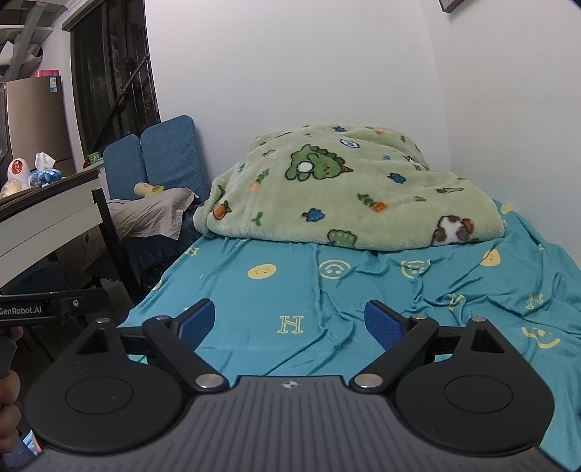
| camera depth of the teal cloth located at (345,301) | 43.9 centimeters |
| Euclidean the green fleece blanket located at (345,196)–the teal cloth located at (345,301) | 32.1 centimeters |
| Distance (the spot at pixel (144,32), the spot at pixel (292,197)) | 162.3 centimeters |
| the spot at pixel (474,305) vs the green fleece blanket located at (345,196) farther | the green fleece blanket located at (345,196) |
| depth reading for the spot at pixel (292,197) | 71.8 centimeters |
